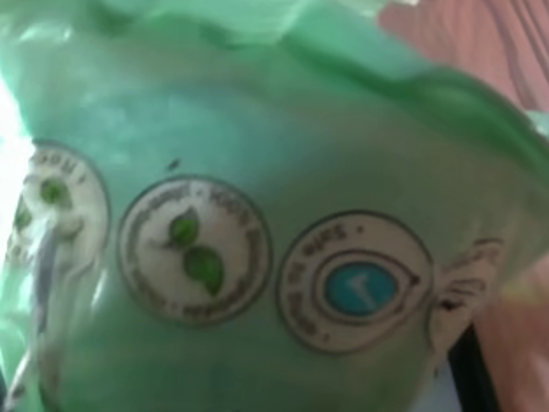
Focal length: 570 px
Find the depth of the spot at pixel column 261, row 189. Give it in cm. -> about 6.9 centimetres
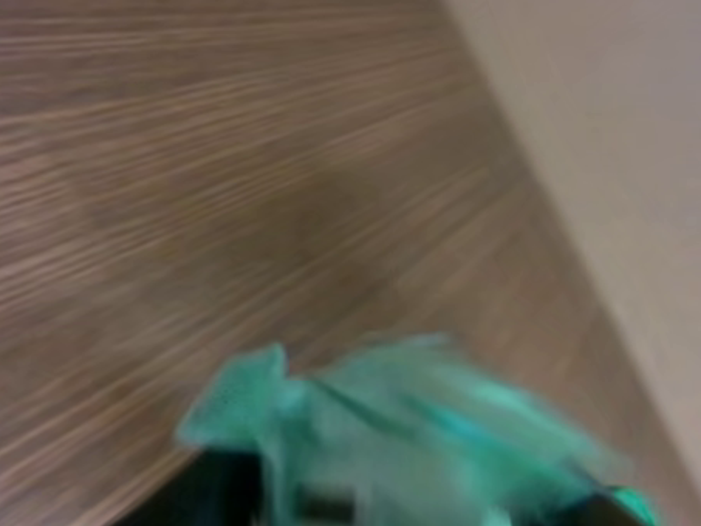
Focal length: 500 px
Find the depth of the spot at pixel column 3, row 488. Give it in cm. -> about 14.1 centimetres
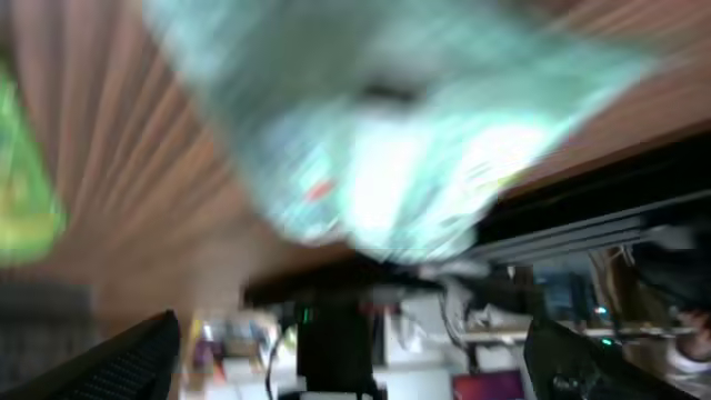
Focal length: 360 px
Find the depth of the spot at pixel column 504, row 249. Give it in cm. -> about 17.5 centimetres
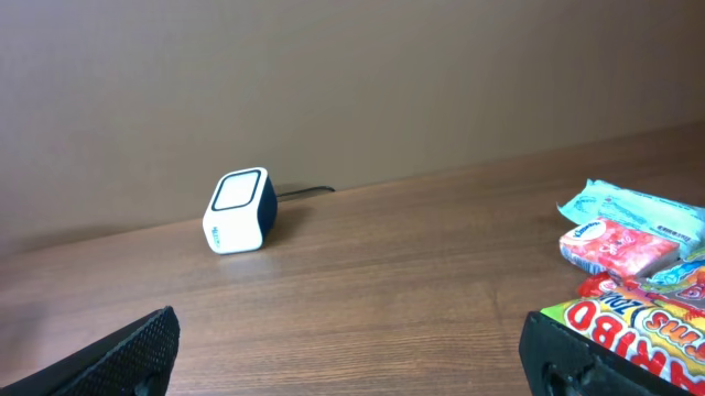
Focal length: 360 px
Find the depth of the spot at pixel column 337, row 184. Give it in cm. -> about 64.6 centimetres
